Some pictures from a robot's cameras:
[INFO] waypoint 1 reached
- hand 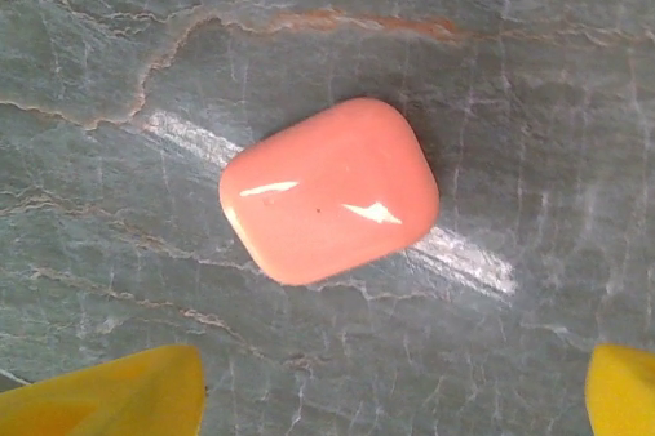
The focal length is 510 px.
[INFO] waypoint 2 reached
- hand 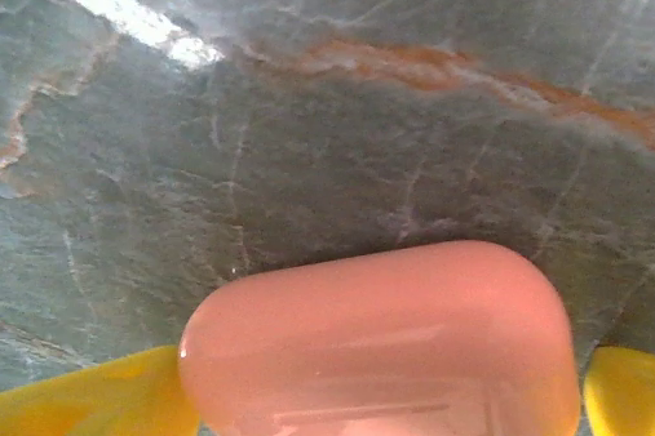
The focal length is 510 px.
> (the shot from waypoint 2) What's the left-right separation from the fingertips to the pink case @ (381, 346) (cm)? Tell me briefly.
Best guess: 0.2 centimeters to the left.
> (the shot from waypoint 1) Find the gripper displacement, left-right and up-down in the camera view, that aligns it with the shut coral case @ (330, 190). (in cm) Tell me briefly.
Approximately 1.7 centimeters to the left and 1.0 centimeters up.
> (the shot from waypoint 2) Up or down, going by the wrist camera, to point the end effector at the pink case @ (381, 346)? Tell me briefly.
Up in the wrist-cam view.
